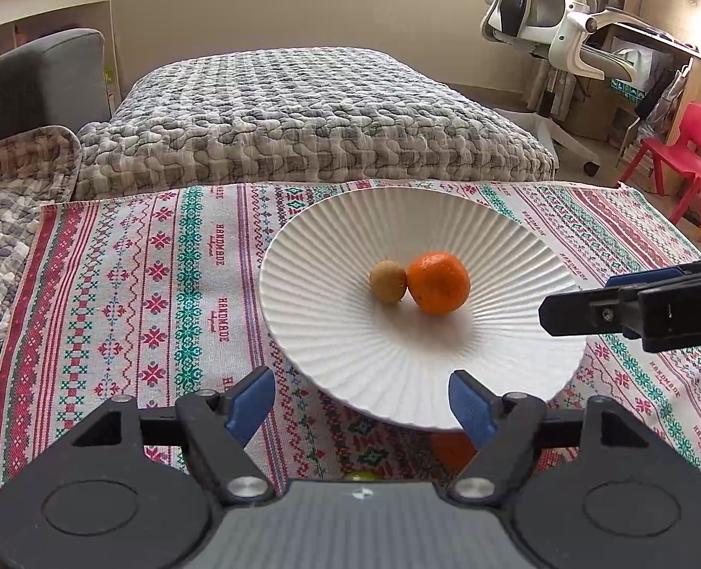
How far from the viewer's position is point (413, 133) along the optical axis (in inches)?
15.88

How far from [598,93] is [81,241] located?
2.227 meters

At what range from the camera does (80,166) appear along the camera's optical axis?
312mm

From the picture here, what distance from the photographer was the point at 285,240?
0.254 m

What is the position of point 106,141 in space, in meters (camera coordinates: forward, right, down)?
(0.322, -0.254, -0.148)

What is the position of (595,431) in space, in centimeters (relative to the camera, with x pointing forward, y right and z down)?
(6.8, 5.4, 3.2)

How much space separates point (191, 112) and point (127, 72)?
1.571 meters

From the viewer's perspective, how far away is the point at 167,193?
31.1 centimetres

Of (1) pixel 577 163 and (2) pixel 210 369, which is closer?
(2) pixel 210 369

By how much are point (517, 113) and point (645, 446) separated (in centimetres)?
164.9

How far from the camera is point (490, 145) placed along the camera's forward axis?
43.0 centimetres

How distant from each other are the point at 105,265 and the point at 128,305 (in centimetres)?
4.4

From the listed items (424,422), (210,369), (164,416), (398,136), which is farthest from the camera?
(398,136)

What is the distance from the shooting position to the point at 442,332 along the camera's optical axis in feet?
0.821

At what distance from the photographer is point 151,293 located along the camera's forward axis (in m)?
0.250

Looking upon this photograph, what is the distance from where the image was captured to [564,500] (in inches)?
1.97

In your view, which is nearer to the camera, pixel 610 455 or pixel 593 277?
pixel 610 455

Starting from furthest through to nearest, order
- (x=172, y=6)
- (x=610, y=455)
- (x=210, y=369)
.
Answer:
(x=172, y=6) > (x=210, y=369) > (x=610, y=455)

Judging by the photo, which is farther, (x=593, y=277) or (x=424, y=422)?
(x=593, y=277)

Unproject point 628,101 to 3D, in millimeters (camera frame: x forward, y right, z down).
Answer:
(1455, 1450, -967)

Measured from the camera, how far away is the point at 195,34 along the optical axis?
1380 mm

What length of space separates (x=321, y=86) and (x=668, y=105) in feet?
5.036

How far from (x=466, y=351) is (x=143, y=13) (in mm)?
1896
